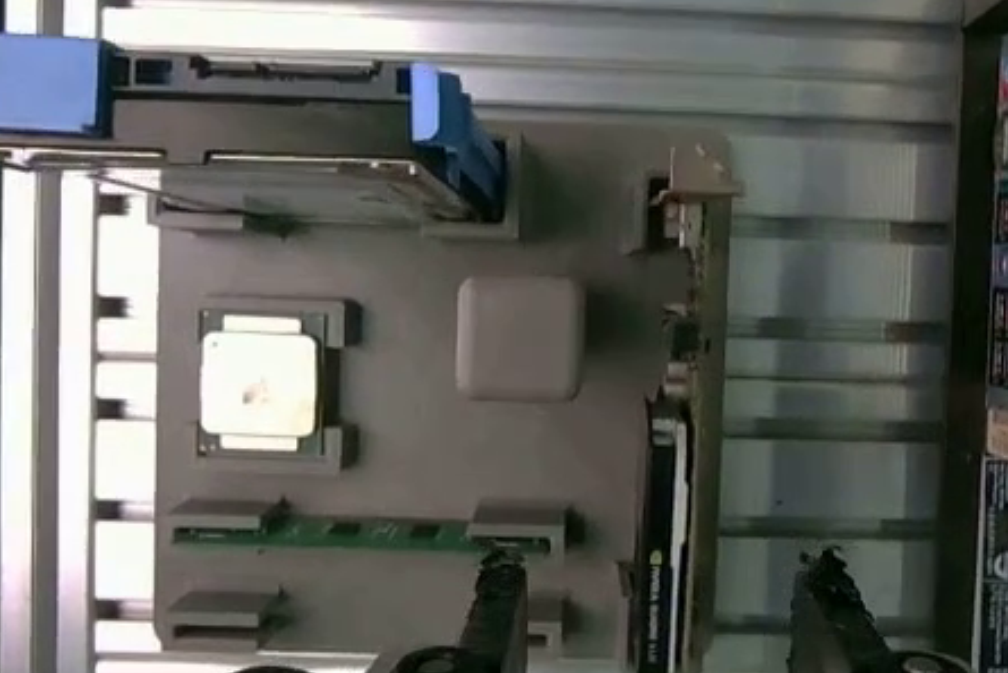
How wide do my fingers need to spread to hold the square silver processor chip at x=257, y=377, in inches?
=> ~1.7 inches
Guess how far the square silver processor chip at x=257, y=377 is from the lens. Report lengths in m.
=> ~0.327 metres
